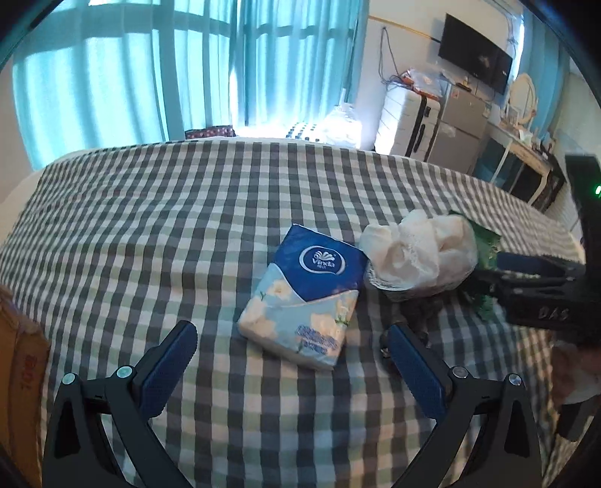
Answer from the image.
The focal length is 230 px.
Along the viewing direction, how far away is the point at (393,76)?
[A] 43.7 in
[B] 22.7 in
Answer:
A
Please report the distance between the lens and the point at (184,94).
[A] 96.8 in
[B] 21.3 in
[C] 58.4 in
[D] 35.2 in
Answer:
D
Tell me how far into the scene the point at (258,107) sits, measured from the camera.
[A] 29.8 in
[B] 15.7 in
[C] 56.5 in
Answer:
C
Where along the depth axis is the point at (366,122), counting from the camera?
[A] 81.8 in
[B] 55.3 in
Answer:
B
From the camera, how far is the point at (121,362)?
[A] 10.8 in
[B] 3.7 in
[C] 6.3 in
Answer:
B
Depth to the point at (351,90), please.
[A] 33.0 in
[B] 22.0 in
[C] 74.1 in
[D] 49.4 in
Answer:
D
What depth does the camera see the point at (173,121) at?
[A] 68.8 in
[B] 31.7 in
Answer:
B
how far between the point at (258,107) and the point at (351,90)
[A] 26.8 in
[B] 49.5 in
Answer:
A
